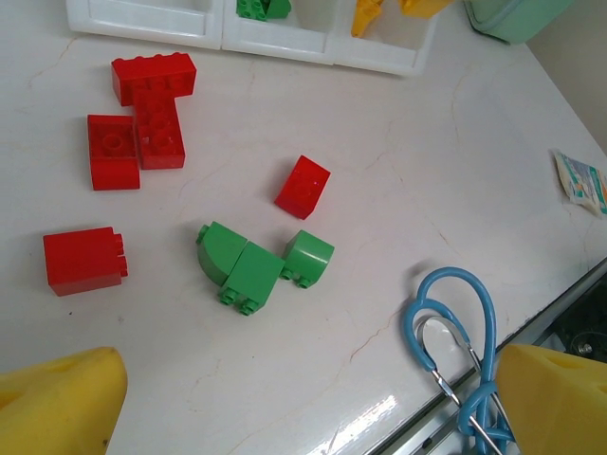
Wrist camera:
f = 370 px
Question: For a two-finger grasp, how wide is the small green block at pixel 306,256? Round it. Write numbers in words.
Answer: three centimetres

Question: In the real world, how long is the small red plastic lego at pixel 112,152? Round it. Write numbers in words.
Answer: six centimetres

Question: So how far away from us is the small green block at pixel 306,256 in this picture? Round it. Write numbers in words.
Answer: twenty-nine centimetres

